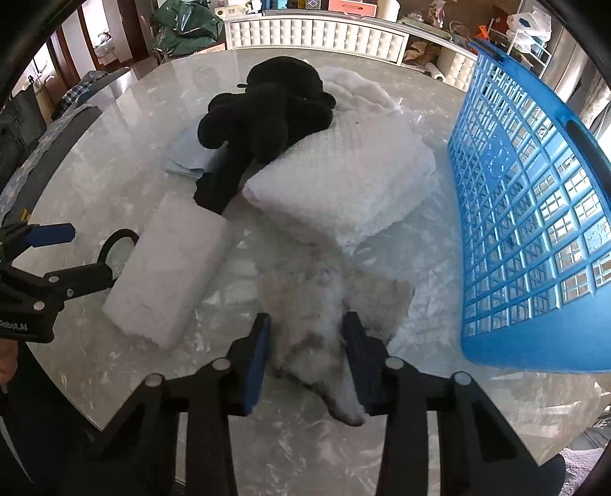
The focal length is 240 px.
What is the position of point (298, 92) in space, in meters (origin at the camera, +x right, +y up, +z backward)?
(-0.007, 0.139, -0.158)

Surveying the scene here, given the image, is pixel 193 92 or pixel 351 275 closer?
pixel 351 275

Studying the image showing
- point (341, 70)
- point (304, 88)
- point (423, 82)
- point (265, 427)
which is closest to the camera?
point (265, 427)

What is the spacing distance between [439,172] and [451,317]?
13.2cm

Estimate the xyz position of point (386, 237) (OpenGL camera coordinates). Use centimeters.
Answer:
(5.3, 1.6, -15.0)

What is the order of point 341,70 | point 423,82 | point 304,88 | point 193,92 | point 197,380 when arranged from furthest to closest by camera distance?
point 423,82, point 193,92, point 341,70, point 304,88, point 197,380

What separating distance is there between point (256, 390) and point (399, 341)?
0.089 metres

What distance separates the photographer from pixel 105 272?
12.9cm

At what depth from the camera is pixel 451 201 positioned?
0.550ft

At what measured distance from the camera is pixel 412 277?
140 millimetres

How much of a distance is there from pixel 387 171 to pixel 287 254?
7.8 cm

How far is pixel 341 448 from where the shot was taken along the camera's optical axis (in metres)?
0.100

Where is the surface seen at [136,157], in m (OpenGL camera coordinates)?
(-0.186, 0.113, -0.186)

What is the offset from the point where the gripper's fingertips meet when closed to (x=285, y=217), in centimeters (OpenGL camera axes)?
(-1.3, 6.1, -0.3)

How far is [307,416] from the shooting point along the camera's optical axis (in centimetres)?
10.8

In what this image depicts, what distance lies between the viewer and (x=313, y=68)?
0.510 ft

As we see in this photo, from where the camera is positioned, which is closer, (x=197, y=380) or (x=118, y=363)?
(x=197, y=380)

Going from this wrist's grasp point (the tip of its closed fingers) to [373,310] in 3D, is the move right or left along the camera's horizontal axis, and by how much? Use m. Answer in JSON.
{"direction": "right", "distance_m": 0.035}

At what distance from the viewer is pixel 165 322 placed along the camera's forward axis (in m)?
0.121

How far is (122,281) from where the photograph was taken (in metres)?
0.119

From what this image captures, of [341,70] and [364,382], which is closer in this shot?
[364,382]

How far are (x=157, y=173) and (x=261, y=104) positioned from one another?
0.381 feet

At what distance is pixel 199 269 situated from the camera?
0.449 ft

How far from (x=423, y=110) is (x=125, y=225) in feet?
1.162

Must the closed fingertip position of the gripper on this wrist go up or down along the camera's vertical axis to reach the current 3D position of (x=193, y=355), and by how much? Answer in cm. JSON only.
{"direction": "down", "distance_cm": 2.0}

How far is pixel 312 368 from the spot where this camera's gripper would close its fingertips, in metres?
0.032

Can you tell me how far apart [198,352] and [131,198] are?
0.154 m
